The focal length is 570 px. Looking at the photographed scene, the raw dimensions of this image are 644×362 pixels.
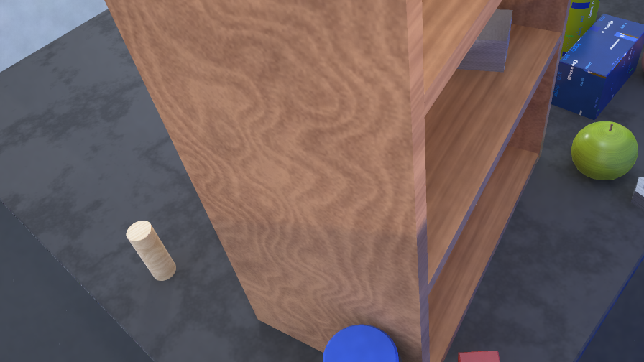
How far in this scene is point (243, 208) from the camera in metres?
0.439

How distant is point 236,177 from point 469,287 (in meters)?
0.307

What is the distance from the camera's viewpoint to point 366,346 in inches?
17.51

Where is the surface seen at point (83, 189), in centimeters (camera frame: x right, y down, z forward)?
(-34.1, 1.2, 80.7)

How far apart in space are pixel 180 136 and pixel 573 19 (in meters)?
0.594

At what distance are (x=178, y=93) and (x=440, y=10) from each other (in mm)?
171

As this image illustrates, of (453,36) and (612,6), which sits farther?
(612,6)

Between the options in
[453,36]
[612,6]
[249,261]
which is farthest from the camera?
[612,6]

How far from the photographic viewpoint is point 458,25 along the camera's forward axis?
309 mm

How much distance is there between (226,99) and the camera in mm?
342

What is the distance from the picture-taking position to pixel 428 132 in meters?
0.506

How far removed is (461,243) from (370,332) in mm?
219

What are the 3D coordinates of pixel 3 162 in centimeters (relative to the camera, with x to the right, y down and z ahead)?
(-49.2, -2.8, 87.4)

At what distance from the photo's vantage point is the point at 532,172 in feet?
2.296

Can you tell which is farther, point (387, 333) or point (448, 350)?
point (448, 350)

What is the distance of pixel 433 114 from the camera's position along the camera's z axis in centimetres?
52.1

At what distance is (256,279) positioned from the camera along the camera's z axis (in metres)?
0.536

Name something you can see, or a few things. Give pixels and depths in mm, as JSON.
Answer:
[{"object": "box", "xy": [598, 65], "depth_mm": 708}, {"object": "cylinder", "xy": [151, 250], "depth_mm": 636}]
